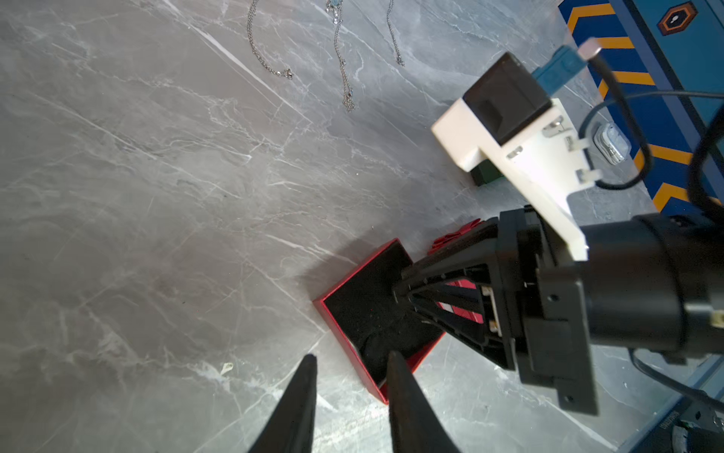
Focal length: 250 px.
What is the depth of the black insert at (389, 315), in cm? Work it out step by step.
Physical size: about 7.6 cm
Edge pixels: (360, 269), (413, 353)
Apparent size = sqrt((413 - 360)^2 + (353 - 269)^2) = 99 px
Depth = focal length * physical size / apparent size = 250 * 7.6 / 99 = 19.2 cm
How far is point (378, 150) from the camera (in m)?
0.27
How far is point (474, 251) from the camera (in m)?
0.14
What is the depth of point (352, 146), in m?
0.26
